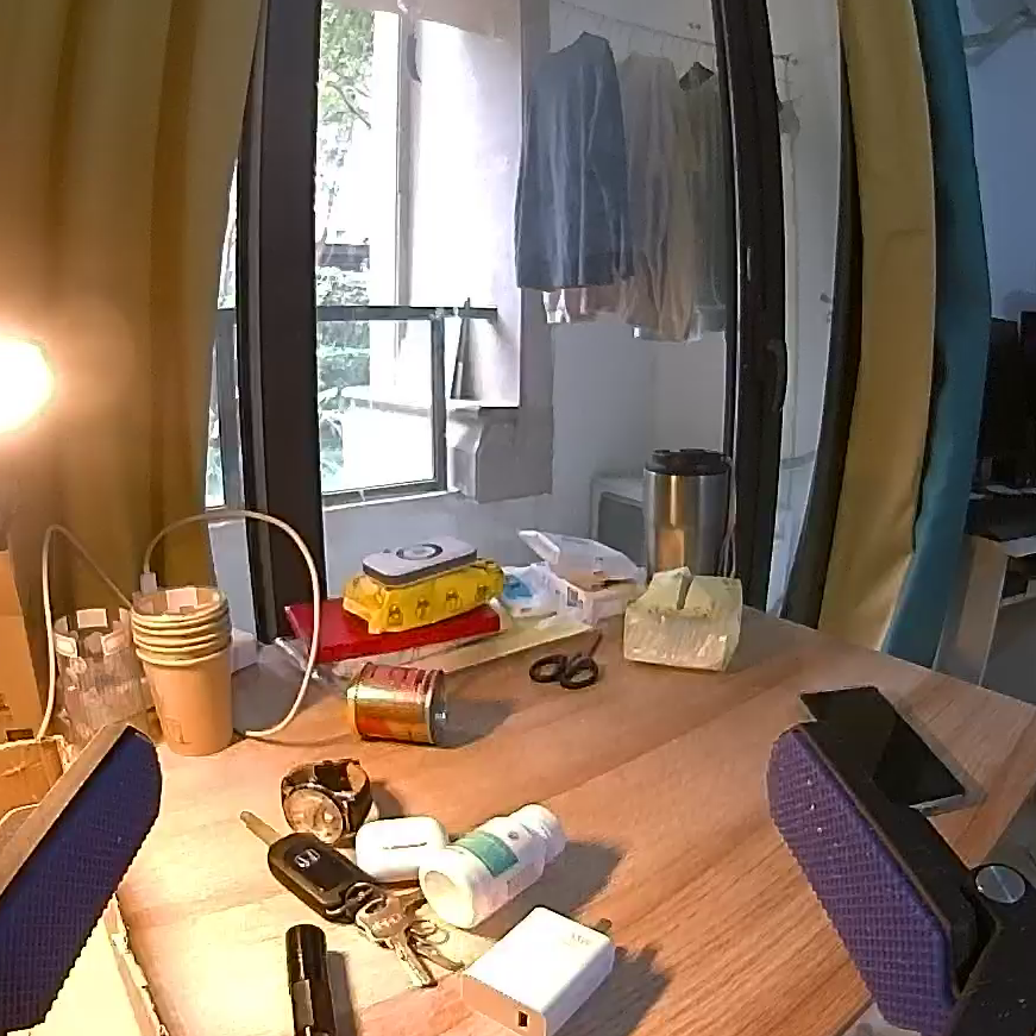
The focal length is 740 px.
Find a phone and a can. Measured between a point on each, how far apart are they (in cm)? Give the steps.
Phone: at (861, 723), depth ≈ 47.9 cm
Can: at (391, 702), depth ≈ 50.5 cm
Offset across the image ≈ 35.2 cm
Depth offset = 50.5 − 47.9 = 2.6 cm
Straight-line distance = √(offset across the image² + depth offset²) = √(35.2² + 2.6²) = 35.3 cm
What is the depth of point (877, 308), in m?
1.063
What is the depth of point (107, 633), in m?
0.496
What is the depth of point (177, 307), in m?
0.576
